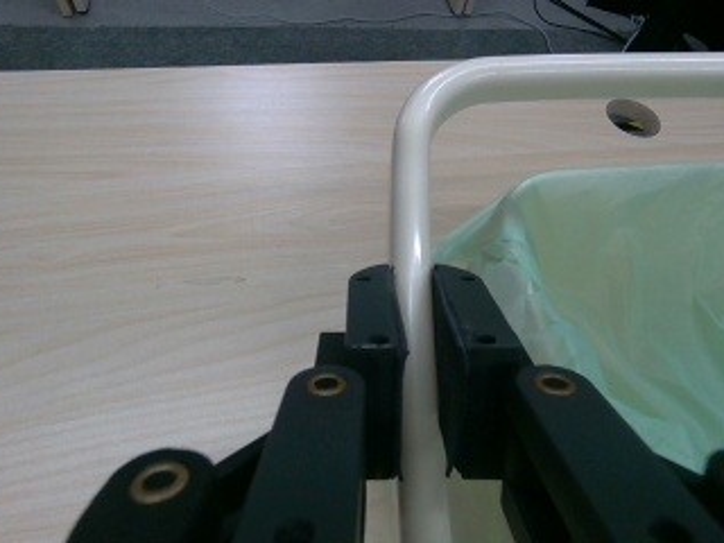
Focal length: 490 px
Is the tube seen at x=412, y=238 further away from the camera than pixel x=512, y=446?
yes
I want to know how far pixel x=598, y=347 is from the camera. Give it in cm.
18.2 centimetres
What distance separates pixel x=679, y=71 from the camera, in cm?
13.5 centimetres
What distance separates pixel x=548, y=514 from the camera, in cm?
6.5 centimetres
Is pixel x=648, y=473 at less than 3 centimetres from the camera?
no
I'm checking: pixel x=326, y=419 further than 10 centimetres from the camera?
no
